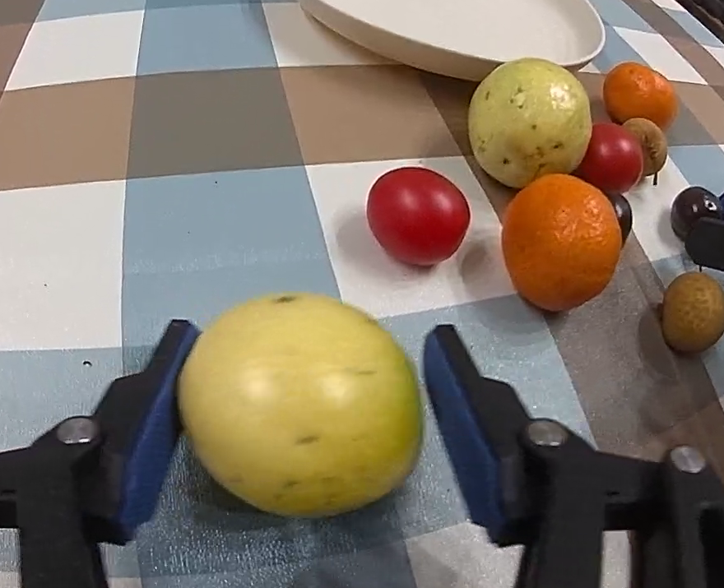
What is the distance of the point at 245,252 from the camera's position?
0.152 meters

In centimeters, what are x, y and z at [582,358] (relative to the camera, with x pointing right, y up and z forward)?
(7.2, -2.4, 15.5)

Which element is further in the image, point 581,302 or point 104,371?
point 581,302

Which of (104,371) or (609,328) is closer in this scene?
(104,371)

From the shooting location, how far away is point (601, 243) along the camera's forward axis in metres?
0.133

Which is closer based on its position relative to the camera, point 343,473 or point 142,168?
point 343,473

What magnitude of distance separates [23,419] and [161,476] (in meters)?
0.058

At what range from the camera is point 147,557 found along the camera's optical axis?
10.3 cm

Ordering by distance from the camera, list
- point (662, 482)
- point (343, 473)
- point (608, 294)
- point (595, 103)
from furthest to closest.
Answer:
point (595, 103) → point (608, 294) → point (343, 473) → point (662, 482)

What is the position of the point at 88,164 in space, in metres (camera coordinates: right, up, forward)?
(-0.098, 0.043, 0.157)

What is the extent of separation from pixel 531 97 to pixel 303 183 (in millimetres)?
84

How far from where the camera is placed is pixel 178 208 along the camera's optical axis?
156 millimetres

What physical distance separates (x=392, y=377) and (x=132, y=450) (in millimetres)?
51

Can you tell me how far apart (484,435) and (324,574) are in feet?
0.192

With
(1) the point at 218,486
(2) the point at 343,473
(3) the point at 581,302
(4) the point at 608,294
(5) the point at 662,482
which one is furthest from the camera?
(4) the point at 608,294

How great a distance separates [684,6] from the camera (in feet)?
3.980

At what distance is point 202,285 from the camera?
14.4cm

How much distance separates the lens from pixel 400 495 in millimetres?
124

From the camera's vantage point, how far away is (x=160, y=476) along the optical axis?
86mm

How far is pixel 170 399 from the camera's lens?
9.6 cm

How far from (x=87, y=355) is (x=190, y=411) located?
0.169 ft

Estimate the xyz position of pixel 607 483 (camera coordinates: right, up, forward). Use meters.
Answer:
(0.042, -0.034, 0.074)

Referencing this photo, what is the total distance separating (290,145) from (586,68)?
19.7cm
